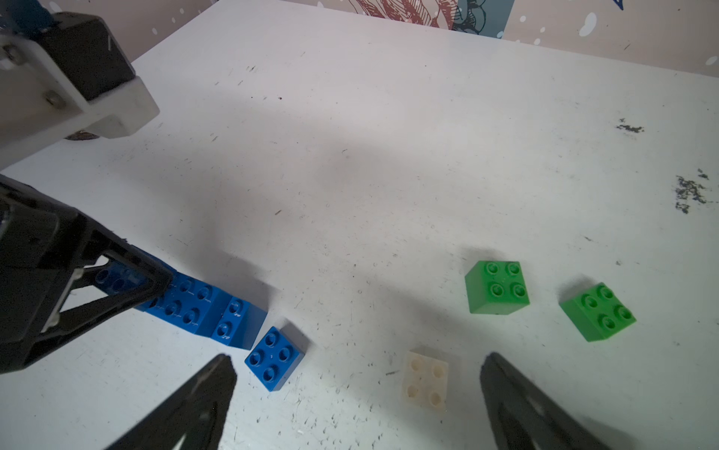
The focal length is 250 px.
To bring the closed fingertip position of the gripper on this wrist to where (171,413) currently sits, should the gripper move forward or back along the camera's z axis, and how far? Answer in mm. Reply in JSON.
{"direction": "back", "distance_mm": 29}

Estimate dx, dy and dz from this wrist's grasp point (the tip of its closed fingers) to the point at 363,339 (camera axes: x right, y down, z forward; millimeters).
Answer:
(4, 44, 123)

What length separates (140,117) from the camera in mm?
141

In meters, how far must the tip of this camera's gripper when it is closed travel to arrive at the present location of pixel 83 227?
0.14

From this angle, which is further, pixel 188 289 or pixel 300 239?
pixel 300 239

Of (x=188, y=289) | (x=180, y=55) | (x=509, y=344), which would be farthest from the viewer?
(x=180, y=55)

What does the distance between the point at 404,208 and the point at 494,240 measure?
0.09 m

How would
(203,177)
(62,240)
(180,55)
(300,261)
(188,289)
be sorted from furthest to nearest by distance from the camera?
(180,55) > (203,177) > (300,261) > (188,289) > (62,240)

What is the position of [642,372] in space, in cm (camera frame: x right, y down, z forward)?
(22.0, 10.8, 19.5)

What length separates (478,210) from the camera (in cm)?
27.0

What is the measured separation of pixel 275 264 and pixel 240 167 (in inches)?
5.44

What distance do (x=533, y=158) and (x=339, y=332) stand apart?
0.28 m

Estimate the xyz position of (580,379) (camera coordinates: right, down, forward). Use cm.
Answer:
(17.2, 11.3, 19.5)

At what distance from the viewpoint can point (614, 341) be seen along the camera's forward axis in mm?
206

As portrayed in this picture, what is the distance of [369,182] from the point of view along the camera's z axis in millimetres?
298

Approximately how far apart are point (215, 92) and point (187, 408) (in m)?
0.44

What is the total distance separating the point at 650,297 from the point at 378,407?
25.1 cm

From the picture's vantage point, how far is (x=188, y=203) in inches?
11.78

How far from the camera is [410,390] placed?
0.591ft

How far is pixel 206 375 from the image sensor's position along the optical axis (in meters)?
0.08

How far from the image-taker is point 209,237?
0.905ft

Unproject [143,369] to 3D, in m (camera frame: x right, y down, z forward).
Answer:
(-0.185, 0.119, 0.218)

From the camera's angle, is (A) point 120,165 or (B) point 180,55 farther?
(B) point 180,55

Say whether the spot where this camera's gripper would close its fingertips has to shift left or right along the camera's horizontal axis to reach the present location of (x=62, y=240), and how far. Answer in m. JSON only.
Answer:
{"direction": "left", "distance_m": 0.127}

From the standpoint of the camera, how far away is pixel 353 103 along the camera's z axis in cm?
36.6

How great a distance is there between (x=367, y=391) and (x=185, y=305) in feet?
0.49
